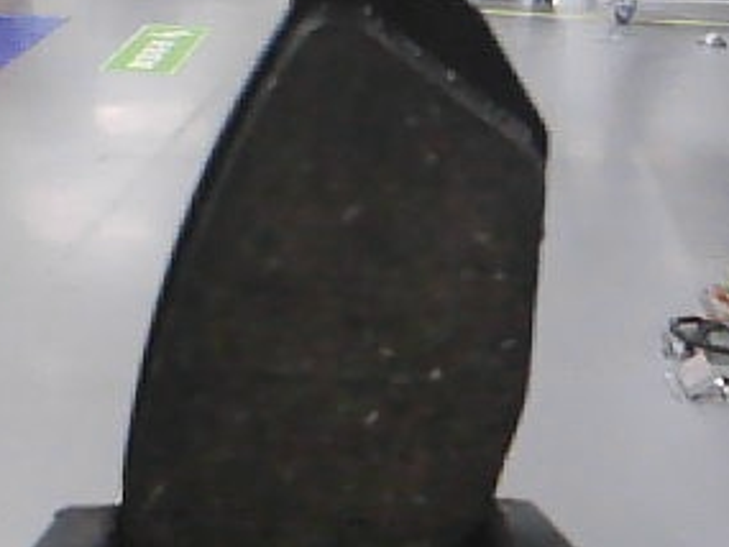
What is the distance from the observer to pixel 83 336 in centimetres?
254.6

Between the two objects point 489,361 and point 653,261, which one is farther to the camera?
point 653,261

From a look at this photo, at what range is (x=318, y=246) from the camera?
0.11m

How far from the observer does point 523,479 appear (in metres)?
2.16

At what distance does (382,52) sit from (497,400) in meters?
0.03

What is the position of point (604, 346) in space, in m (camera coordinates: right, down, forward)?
(0.495, 0.152, 2.648)

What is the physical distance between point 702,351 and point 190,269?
2630 mm

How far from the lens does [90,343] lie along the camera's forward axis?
251.2cm

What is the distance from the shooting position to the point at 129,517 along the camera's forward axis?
113 mm

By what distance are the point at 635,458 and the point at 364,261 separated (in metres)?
2.20

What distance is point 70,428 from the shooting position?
87.02 inches

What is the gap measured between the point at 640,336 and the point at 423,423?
2662 mm

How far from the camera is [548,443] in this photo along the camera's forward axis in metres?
2.28

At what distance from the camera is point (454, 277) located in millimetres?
114

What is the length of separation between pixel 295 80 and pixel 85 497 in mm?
1994

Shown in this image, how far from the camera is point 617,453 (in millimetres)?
2255

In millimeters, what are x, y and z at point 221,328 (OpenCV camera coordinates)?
(-13, 5, 112)

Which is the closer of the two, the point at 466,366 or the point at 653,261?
the point at 466,366

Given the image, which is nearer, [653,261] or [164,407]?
[164,407]

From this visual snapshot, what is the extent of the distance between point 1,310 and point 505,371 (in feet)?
8.66

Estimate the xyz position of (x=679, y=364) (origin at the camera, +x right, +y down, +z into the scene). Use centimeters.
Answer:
(62.9, 18.3, 258.3)
